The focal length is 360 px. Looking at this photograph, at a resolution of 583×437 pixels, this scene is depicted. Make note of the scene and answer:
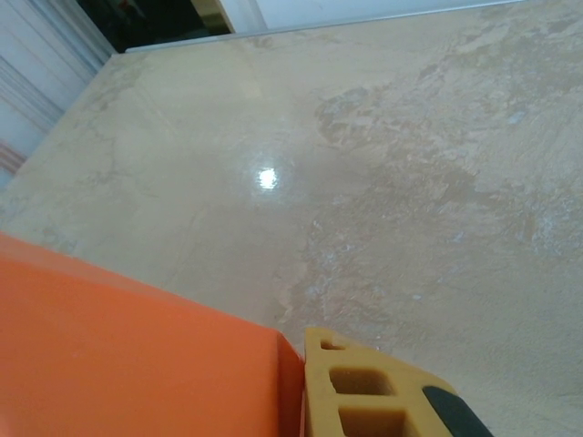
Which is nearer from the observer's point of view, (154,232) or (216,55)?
(154,232)

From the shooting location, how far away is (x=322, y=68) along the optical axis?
1.332 ft

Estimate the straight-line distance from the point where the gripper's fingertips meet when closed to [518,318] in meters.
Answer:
0.182

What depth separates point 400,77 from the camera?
1.161ft

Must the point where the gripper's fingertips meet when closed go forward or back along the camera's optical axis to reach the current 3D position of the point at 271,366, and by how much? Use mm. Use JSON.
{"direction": "back", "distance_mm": 22}

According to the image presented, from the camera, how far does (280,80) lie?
42.1 centimetres

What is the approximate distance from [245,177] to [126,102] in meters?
0.293

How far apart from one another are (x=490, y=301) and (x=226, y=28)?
1.935 feet

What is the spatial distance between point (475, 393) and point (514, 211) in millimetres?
124

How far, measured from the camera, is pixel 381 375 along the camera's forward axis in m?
0.069

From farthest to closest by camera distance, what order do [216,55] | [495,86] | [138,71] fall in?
[138,71] → [216,55] → [495,86]

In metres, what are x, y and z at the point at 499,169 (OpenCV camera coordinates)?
(0.157, -0.035, 0.266)

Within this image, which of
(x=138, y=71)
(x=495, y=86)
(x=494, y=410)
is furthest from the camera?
(x=138, y=71)

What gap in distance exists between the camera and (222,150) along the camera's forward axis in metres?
0.390

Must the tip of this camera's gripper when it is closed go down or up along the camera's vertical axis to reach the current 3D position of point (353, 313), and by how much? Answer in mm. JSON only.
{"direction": "down", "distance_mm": 33}

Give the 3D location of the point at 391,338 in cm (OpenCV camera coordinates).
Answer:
(6.6, 7.9, 23.0)

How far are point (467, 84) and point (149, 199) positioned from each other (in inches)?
13.15

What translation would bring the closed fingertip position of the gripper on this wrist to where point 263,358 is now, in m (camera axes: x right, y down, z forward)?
(-0.006, -0.004, -0.020)

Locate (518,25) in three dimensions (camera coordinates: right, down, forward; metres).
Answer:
(0.217, -0.180, 0.336)

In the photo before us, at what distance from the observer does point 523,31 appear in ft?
1.083

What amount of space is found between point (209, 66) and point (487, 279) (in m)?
0.435

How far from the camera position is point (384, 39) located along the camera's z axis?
39.5 centimetres

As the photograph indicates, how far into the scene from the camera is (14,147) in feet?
1.829

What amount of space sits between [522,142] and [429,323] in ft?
0.522

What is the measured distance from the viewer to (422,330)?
226 mm

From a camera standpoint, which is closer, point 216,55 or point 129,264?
point 129,264

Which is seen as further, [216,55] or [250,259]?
[216,55]
